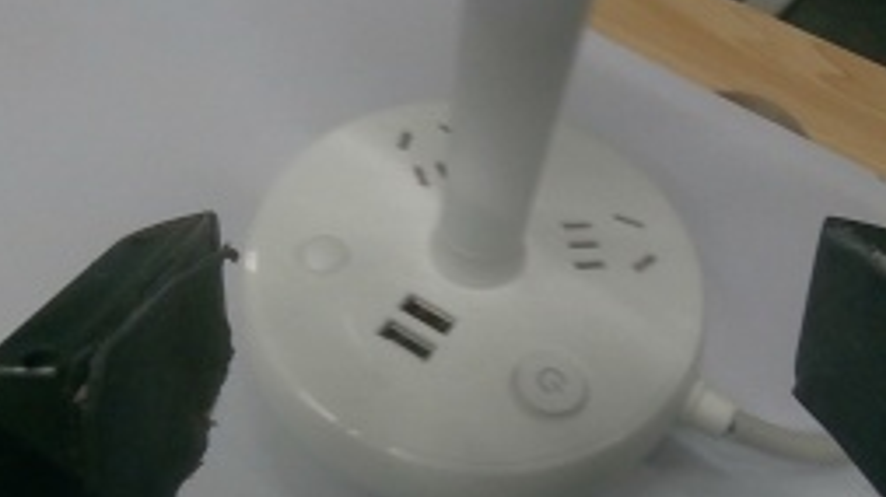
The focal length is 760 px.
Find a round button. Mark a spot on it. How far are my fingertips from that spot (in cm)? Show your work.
Where the fingertips would meet: pixel (496, 275), depth ≈ 11.2 cm
Round button: pixel (548, 372), depth ≈ 16.9 cm
Ahead = object depth - fingertip depth = 16.9 - 11.2 = 5.7 cm
Right of the fingertips ≈ 1.6 cm
Down from the fingertips ≈ 2.6 cm
Straight-line distance = √(ahead² + right² + down²) = √(5.7² + 1.6² + 2.6²) = 6.5 cm
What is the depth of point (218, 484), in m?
0.177
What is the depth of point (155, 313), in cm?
7.6
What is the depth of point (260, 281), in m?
0.181
